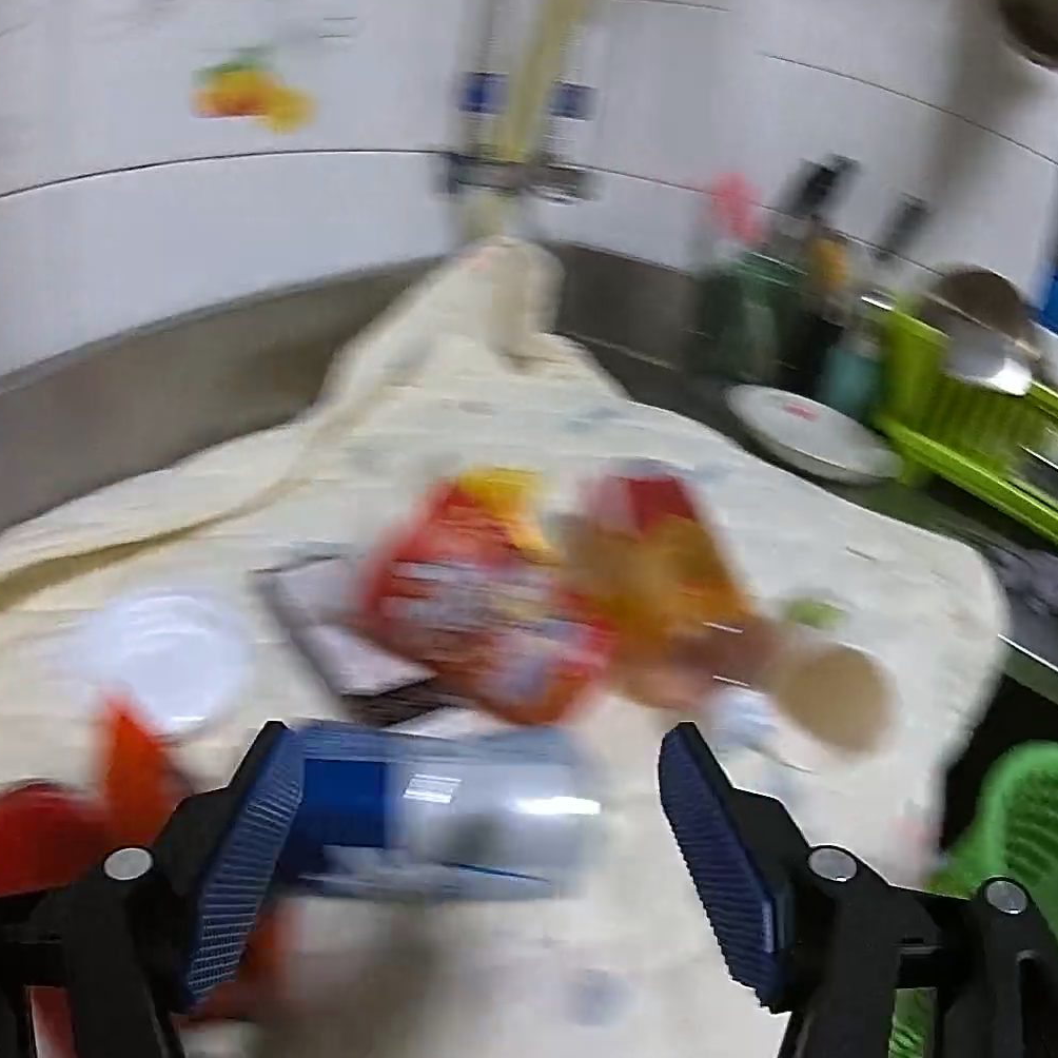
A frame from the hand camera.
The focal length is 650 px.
How wide must the gripper open to fit around the red snack bag near 449,592? (in m) Use a full sentence. Answer: The physical width of the red snack bag near 449,592 comes out to 0.065 meters.
The red snack bag near 449,592 — depth? (in m) Use a full sentence. Answer: Relative to the camera, the red snack bag near 449,592 sits at a depth of 0.257 meters.
Give the true size of the red snack bag near 449,592 along its longest axis. (in m) Use a full sentence. Answer: The longest side of the red snack bag near 449,592 is approximately 0.099 meters.
